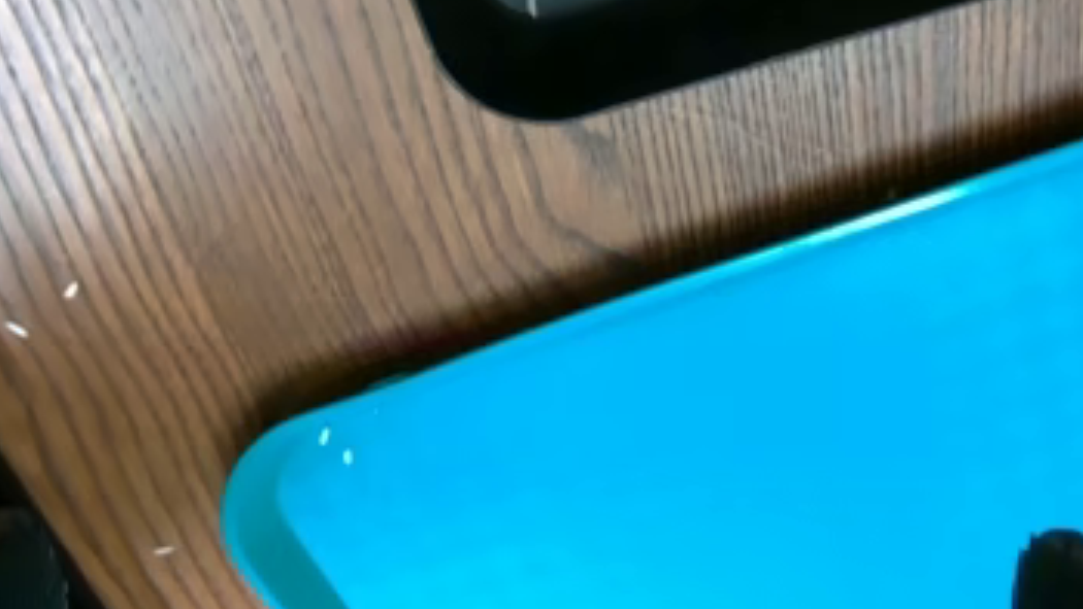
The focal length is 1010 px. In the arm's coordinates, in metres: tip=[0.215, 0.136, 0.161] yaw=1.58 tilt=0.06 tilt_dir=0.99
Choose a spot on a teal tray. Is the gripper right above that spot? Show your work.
Teal tray: pixel (635, 545)
Spot straight below the gripper: (504, 36)
Error right in the image ≈ 0.041 m
Error up in the image ≈ -0.177 m
Image right, in the arm's axes = (cos(yaw), sin(yaw)) = (cos(1.58), sin(1.58)) = (-0.009, 1.000)
Image up, in the arm's axes = (-sin(yaw), cos(yaw)) = (-1.000, -0.009)
Move = error right × image right + error up × image up = 0.041 × (-0.009, 1.000) + (-0.177) × (-1.000, -0.009) = (0.177, 0.043) m
Goal = tip + move = (0.215, 0.136) + (0.177, 0.043) = (0.392, 0.179) m
Distance to move = √(0.177² + 0.043²) = 0.182 m
Lined up (within 0.02 m)? 0.182 ≥ 0.02, so no
